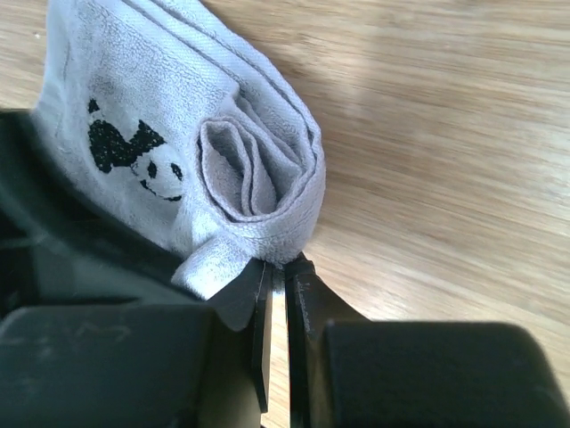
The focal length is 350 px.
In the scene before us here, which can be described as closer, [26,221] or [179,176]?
[26,221]

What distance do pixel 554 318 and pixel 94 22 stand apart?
234mm

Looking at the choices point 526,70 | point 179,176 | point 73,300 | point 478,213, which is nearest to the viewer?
point 526,70

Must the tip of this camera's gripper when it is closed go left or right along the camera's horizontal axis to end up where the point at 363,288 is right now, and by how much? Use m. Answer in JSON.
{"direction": "right", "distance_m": 0.040}

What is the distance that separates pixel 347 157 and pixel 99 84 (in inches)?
5.11

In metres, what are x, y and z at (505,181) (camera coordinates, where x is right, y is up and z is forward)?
(0.075, 0.011, 0.119)

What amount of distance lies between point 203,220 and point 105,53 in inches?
3.66

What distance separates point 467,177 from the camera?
4.91 inches

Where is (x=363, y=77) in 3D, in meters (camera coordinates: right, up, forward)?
(0.028, 0.050, 0.127)

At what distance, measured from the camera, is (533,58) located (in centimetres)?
10.2

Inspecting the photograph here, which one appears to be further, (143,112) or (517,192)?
(143,112)

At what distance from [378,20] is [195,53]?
0.075 meters

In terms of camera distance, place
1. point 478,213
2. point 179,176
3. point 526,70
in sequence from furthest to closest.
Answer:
point 179,176, point 478,213, point 526,70

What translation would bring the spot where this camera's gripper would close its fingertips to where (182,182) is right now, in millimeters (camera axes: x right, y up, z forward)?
(-50, 34, 26)

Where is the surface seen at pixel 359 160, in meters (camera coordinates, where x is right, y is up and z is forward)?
(0.030, 0.021, 0.142)

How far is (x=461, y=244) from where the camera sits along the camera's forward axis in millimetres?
136

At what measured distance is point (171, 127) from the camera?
16.4cm

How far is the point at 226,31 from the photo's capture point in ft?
0.455

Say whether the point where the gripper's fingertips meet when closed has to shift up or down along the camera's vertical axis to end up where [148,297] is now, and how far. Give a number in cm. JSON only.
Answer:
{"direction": "down", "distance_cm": 2.0}

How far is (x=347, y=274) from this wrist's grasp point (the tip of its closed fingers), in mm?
40

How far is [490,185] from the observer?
12.2 cm

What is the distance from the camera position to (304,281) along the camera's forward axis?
0.340ft

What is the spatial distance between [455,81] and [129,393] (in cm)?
12.3

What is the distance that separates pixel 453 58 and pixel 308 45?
2.03 inches

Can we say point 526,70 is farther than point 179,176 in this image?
No

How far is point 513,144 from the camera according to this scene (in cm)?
11.3

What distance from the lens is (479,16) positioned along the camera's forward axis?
0.339ft
